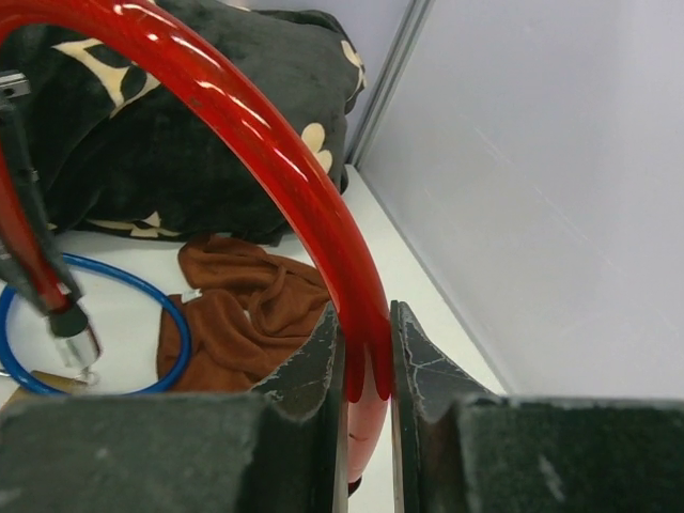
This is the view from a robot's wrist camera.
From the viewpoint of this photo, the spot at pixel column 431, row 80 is 81 cm away.
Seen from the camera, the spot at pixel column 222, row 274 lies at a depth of 63 cm.
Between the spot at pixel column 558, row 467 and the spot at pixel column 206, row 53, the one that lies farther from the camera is the spot at pixel column 206, row 53.
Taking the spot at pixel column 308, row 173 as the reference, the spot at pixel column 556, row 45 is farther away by 51 cm.
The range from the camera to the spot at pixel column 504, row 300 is 70 cm.
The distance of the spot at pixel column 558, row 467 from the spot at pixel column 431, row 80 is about 86 cm.
